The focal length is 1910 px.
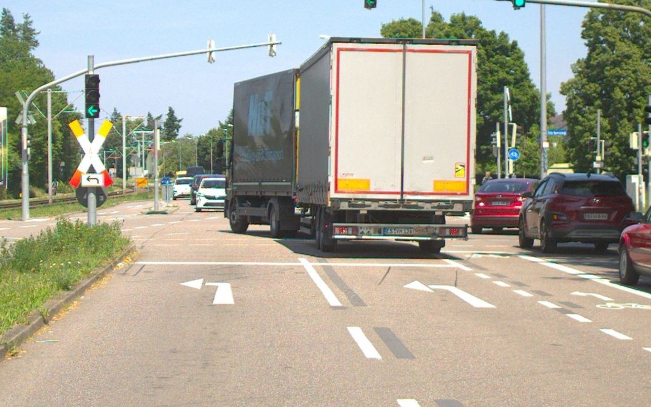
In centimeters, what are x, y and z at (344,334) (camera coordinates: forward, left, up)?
(1795, -18, -122)

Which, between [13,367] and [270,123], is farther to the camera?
[270,123]

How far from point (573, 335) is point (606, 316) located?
232 centimetres

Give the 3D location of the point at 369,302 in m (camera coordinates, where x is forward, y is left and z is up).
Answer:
(22.14, -0.51, -1.14)

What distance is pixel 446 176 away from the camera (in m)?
32.7

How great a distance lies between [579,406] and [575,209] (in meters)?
23.6

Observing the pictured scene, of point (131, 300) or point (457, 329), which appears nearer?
point (457, 329)

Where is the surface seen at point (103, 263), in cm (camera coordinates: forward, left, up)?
(2623, 305, -83)

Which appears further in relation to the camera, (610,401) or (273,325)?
(273,325)

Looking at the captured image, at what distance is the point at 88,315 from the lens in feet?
64.1

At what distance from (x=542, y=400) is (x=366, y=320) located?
6.71 metres

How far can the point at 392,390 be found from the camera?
1348 cm

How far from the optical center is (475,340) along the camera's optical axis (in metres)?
17.6

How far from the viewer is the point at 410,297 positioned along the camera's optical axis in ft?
76.4

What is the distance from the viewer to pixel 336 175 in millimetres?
34431

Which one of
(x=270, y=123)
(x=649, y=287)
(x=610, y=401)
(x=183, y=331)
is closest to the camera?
(x=610, y=401)

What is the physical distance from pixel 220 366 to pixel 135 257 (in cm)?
1501

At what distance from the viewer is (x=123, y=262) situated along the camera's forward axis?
28.3 m

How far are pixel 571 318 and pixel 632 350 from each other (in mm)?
3625

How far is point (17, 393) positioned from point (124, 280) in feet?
41.4

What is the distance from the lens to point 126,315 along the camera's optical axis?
1962 centimetres

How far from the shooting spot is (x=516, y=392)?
533 inches

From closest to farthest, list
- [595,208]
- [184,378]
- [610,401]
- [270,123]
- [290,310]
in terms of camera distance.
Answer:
[610,401], [184,378], [290,310], [595,208], [270,123]
